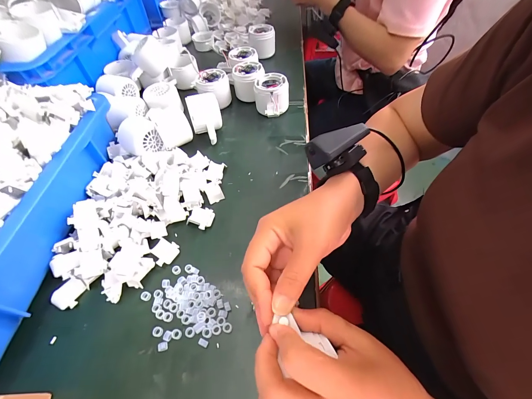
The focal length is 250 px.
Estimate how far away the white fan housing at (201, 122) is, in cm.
41.3
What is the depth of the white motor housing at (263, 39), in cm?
57.2
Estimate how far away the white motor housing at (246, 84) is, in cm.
48.0
